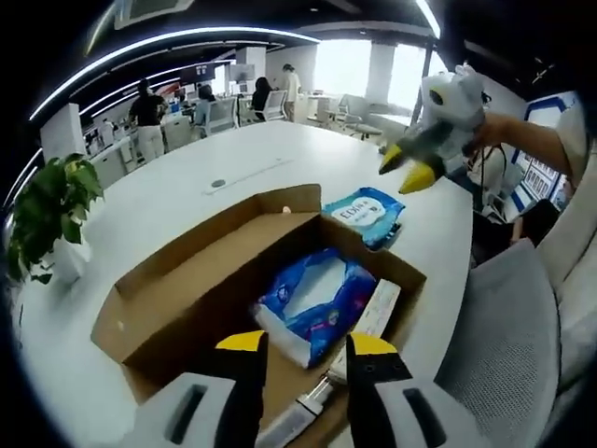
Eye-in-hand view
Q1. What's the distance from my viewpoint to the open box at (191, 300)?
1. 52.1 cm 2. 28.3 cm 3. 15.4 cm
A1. 3

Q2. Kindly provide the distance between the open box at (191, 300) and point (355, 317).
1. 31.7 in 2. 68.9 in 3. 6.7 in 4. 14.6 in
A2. 3

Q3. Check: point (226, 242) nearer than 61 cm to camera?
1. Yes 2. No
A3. 1

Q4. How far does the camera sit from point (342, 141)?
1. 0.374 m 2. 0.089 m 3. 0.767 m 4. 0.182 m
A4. 3

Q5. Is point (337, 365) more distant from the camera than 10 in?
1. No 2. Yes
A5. 1

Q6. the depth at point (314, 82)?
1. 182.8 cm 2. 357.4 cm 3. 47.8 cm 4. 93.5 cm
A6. 2

